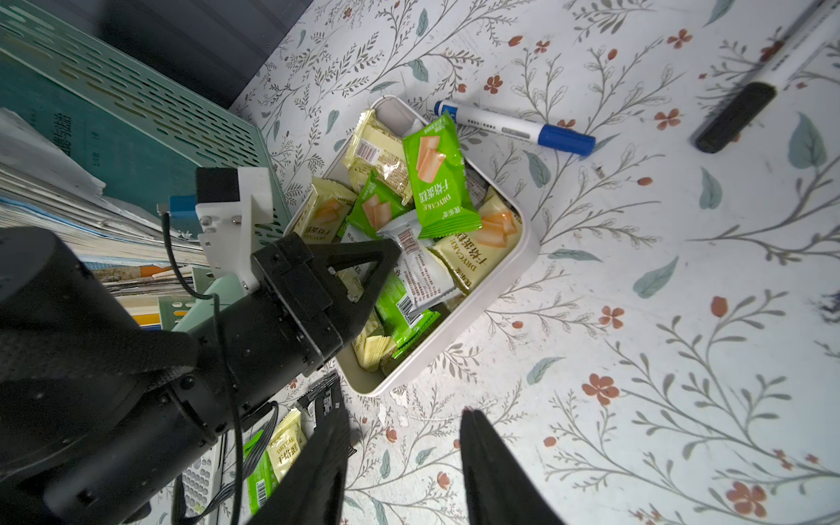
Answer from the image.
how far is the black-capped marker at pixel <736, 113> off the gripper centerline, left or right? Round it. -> Estimate: 8 in right.
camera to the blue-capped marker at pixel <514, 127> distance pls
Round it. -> 10 in, roughly.
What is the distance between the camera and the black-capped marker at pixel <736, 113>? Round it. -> Approximately 7 in.
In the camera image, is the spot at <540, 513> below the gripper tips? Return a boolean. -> True.
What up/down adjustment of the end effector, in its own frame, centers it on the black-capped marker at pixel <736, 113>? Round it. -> I'd say 3 in up.
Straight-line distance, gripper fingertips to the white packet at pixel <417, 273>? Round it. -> Estimated at 6 in.
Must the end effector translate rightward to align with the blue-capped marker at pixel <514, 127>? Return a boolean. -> true
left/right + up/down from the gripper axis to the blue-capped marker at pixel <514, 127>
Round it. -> It's 3 in right and 3 in up in the gripper's frame.
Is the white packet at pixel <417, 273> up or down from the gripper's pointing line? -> To aim directly at the white packet at pixel <417, 273>, the end effector must shift, in its own frame, down.
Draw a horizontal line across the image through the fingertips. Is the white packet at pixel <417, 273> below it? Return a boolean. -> False.
